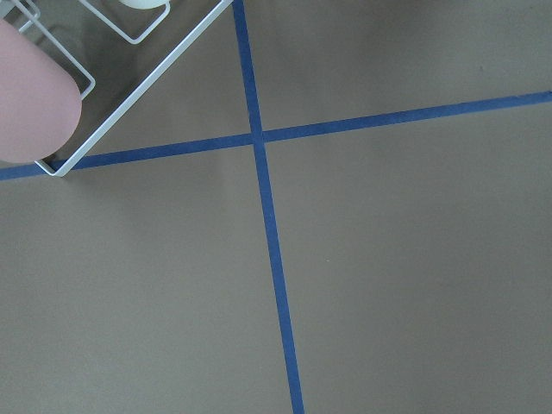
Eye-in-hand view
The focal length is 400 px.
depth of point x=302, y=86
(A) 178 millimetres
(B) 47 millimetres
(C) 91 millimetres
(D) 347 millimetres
D
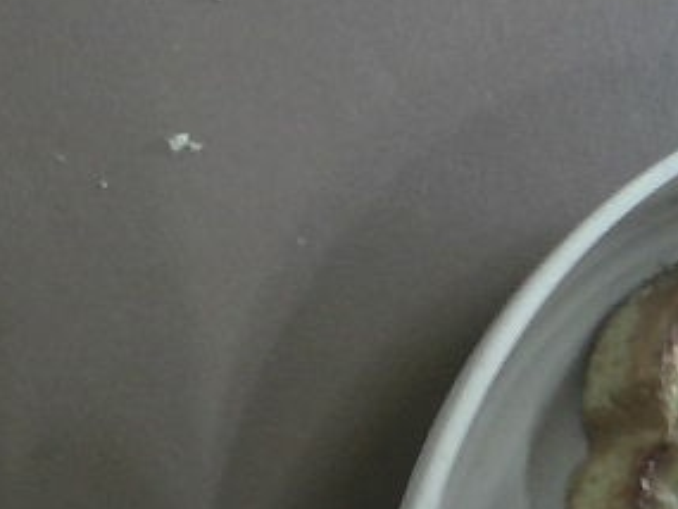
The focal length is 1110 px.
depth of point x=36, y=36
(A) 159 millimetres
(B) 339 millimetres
A
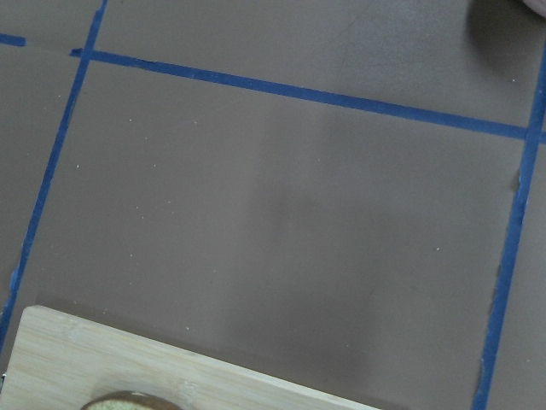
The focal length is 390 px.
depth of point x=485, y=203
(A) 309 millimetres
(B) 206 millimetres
A
